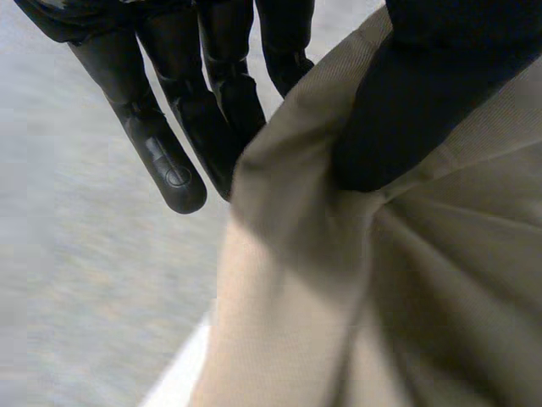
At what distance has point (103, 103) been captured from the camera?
0.532m

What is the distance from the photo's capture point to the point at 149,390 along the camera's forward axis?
1.878ft

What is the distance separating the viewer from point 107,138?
21.08 inches

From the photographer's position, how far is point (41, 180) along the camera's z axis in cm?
51.2

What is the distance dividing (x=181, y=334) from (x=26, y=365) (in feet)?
0.781

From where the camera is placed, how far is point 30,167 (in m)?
0.507

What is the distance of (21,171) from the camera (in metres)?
0.504

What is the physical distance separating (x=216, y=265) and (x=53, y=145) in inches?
12.79

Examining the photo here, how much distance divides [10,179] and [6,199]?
0.032 meters

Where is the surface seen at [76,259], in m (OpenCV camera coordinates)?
(-0.315, 0.085, 0.533)

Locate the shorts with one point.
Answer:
[323, 280]

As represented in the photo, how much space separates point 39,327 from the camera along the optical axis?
0.523 m

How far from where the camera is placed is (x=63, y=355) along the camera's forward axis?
0.534 m

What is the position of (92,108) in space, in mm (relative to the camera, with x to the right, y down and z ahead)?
(-286, -157, 527)

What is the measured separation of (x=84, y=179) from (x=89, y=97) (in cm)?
13.1
